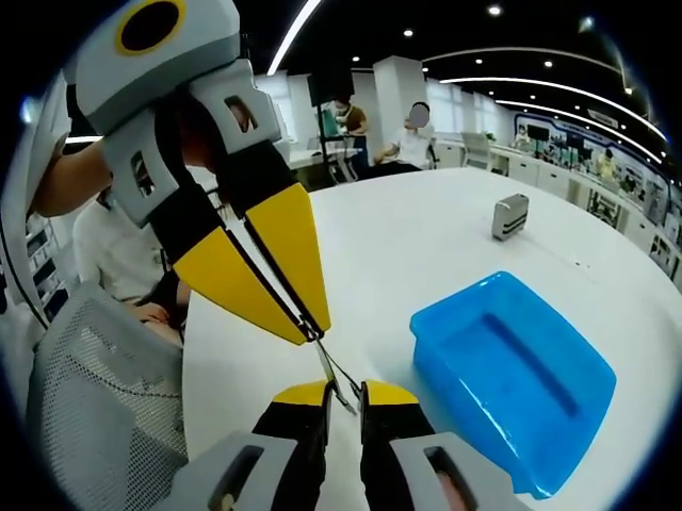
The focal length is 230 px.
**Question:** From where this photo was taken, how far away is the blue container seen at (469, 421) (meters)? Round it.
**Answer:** 0.11

